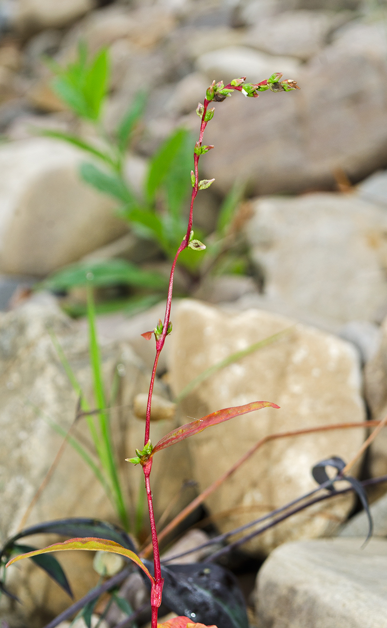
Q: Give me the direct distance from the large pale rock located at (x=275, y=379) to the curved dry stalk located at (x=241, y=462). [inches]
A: My estimate is 2.3 in.
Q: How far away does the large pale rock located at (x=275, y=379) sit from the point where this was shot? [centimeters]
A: It's about 23.9 cm away.
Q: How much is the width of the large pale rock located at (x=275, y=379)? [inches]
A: About 3.2 in across.
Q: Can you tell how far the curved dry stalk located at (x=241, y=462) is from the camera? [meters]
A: I'd estimate 0.185 m.
